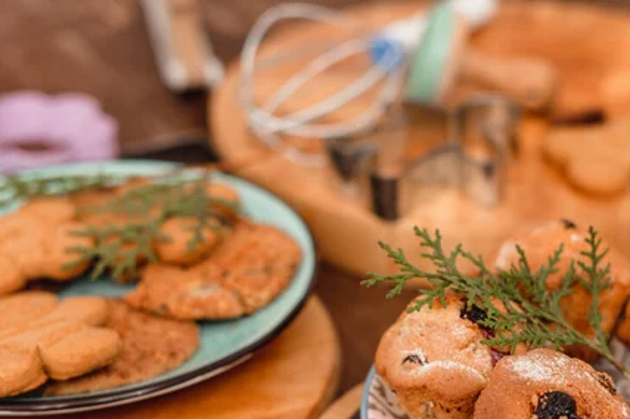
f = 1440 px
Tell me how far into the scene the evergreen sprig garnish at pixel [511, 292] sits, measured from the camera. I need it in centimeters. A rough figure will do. 56 centimeters
